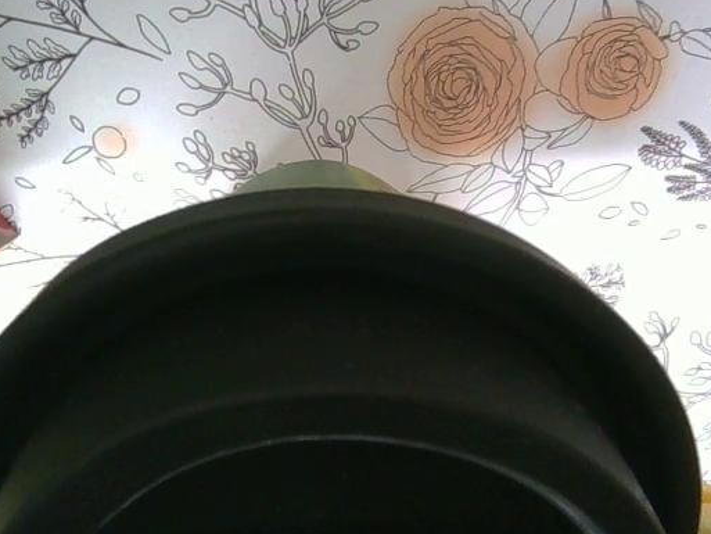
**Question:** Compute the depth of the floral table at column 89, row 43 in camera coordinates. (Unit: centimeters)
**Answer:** 14 cm.

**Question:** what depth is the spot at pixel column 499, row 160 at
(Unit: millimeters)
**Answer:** 158 mm.

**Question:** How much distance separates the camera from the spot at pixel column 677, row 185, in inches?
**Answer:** 6 in.

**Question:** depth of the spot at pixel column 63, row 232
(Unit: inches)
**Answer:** 6 in.

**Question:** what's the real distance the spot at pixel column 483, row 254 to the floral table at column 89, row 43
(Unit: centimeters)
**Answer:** 13 cm.

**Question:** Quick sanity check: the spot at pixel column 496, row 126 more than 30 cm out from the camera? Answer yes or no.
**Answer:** No.

